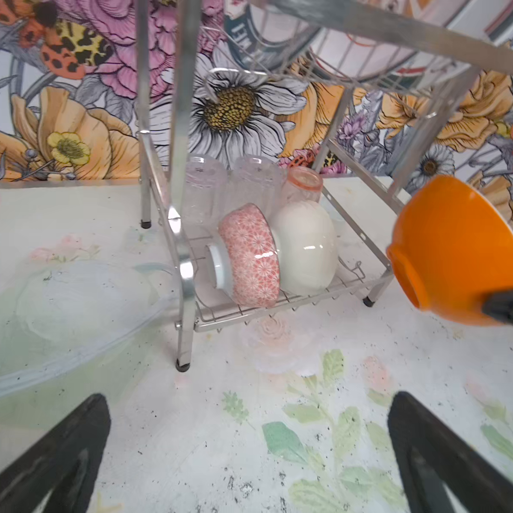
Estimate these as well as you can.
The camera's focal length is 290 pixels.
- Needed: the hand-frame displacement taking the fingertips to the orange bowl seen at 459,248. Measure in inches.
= right by 5.4, up by 0.2, forward by 4.0
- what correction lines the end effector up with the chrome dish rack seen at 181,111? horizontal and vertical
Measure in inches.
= left by 1.9, up by 3.0
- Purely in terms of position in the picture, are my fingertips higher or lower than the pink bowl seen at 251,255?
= Lower
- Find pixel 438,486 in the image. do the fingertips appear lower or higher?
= Higher
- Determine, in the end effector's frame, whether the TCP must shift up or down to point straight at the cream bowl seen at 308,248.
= down
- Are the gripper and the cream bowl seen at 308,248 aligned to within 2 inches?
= No
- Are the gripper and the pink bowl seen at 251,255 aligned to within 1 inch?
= No
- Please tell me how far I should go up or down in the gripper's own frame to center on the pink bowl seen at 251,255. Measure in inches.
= down by 1.9
